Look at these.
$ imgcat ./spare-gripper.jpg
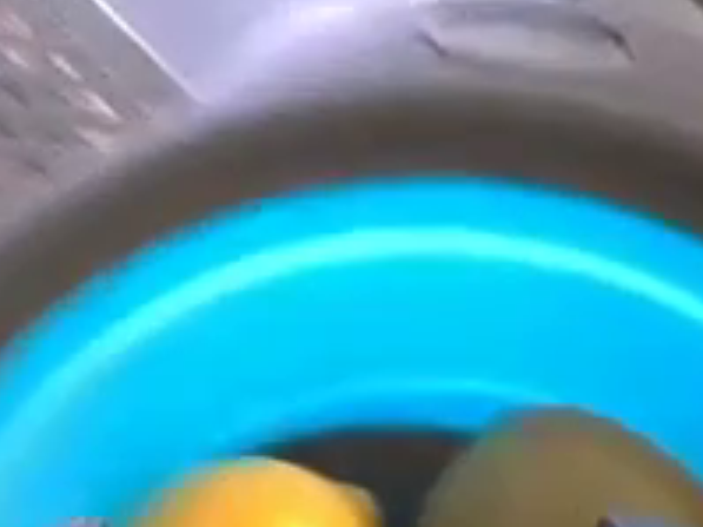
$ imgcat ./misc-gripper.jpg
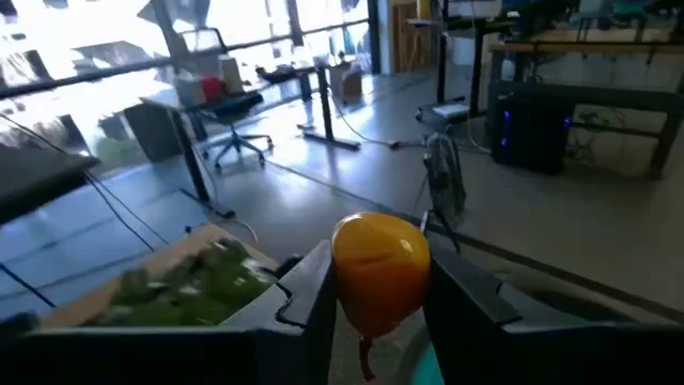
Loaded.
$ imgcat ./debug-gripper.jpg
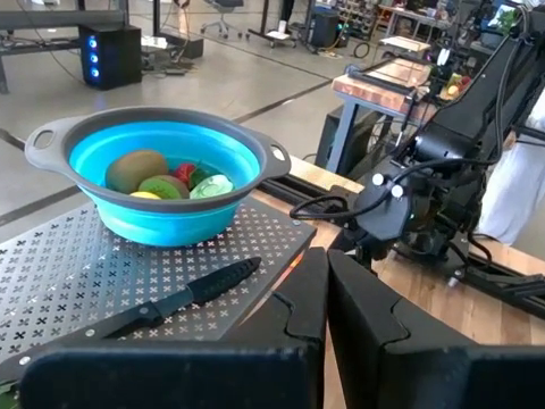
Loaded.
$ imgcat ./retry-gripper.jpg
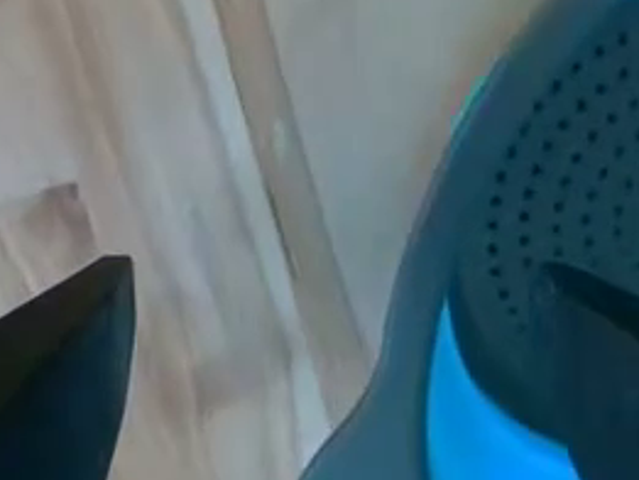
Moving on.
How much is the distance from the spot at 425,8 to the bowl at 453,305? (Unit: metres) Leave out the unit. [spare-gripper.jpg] 0.052
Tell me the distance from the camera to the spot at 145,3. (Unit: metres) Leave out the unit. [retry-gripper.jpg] 0.179
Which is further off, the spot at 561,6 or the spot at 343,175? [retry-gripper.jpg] spot at 343,175
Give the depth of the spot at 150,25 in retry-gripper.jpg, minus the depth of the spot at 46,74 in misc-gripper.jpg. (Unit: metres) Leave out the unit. -2.379
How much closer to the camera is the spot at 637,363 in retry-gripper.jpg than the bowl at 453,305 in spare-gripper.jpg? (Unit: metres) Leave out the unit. 0.126
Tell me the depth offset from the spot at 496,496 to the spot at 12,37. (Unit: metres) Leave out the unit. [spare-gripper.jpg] 0.090
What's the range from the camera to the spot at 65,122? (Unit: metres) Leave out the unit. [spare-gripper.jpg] 0.273
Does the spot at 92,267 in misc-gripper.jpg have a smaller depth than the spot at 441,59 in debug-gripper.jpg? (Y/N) N
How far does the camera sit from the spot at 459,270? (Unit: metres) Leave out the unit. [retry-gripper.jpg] 0.211
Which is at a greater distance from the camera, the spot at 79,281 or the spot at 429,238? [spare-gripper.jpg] spot at 429,238
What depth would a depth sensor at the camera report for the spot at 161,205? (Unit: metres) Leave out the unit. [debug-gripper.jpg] 0.294
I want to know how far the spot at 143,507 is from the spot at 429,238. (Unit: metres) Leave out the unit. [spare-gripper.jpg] 0.068
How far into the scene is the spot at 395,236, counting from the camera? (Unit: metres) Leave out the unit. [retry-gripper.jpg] 0.212
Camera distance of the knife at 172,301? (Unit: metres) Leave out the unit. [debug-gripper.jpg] 0.308
